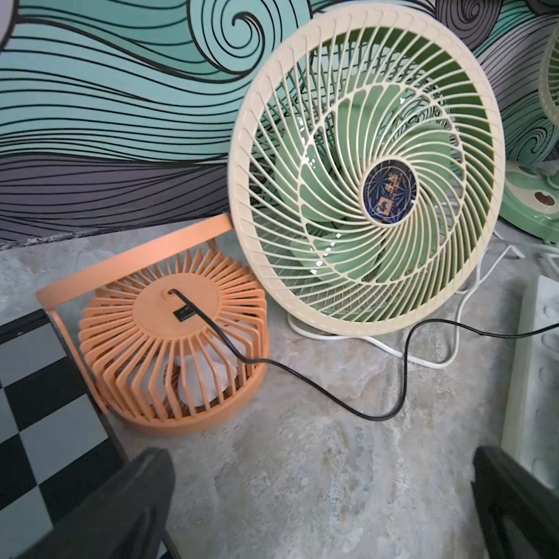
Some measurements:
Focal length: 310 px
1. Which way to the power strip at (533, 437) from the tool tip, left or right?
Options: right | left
right
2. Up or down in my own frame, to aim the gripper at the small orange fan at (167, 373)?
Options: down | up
down
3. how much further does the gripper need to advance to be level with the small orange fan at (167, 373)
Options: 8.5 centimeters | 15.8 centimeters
8.5 centimeters
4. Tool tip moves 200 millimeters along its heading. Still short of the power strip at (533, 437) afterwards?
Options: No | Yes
No
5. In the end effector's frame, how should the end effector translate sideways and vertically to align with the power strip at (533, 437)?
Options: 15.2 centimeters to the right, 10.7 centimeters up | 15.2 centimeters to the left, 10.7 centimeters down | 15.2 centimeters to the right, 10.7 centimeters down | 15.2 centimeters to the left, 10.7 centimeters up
15.2 centimeters to the right, 10.7 centimeters down
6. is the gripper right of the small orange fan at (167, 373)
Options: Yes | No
Yes
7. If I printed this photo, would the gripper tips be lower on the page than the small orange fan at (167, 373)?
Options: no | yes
yes
